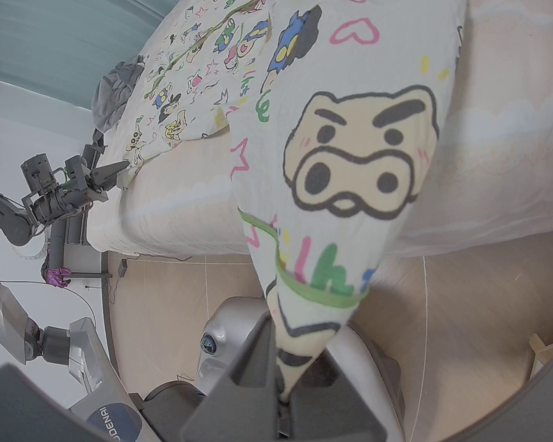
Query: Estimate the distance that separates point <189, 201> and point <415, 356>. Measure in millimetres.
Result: 592
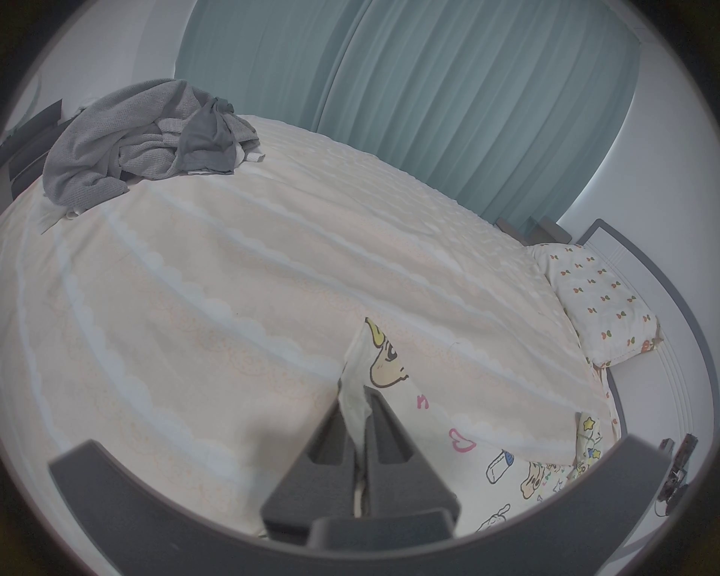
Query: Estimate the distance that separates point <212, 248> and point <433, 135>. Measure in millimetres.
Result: 1227
